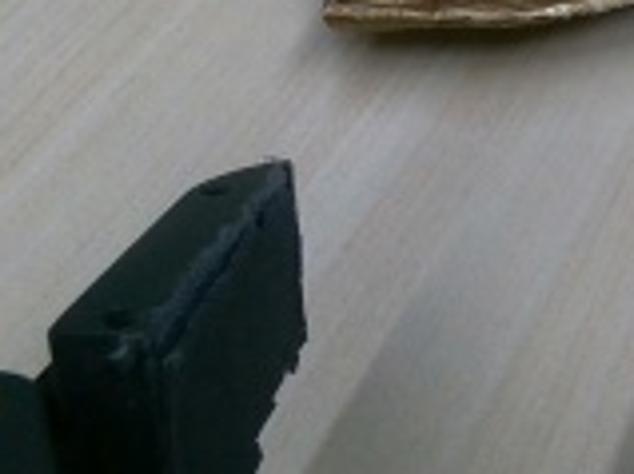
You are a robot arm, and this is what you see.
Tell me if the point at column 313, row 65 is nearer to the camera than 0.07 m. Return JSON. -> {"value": false}
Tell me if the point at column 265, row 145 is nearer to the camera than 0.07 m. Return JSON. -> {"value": false}
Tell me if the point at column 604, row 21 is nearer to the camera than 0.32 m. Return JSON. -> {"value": true}
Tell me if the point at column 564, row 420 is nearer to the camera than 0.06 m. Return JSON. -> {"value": false}
